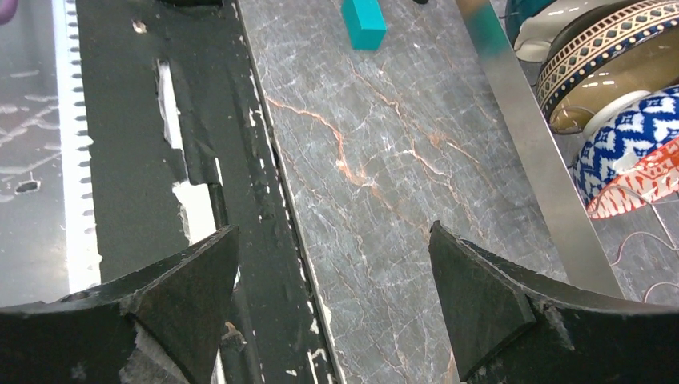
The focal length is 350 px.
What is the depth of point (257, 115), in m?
0.26
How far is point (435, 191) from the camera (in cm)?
28.1
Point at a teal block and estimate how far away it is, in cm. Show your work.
Position in the image: (371, 38)
Opposite edges: (347, 29), (383, 18)
Apparent span = sqrt((383 - 347)**2 + (29 - 18)**2) = 38 px
Real span ~ 3.2 cm
Depth = focal length * real span / apparent span = 350 * 3.2 / 38 = 29.5 cm
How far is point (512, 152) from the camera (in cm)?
32.2
